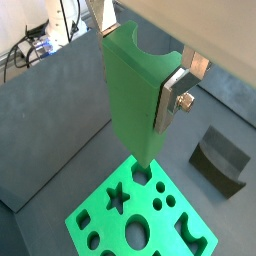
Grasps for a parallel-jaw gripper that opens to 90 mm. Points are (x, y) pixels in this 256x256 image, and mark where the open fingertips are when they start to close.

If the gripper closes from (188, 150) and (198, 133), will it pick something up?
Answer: No

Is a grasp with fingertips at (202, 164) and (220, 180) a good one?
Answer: No

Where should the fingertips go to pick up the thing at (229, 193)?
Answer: [[200, 173], [208, 152]]

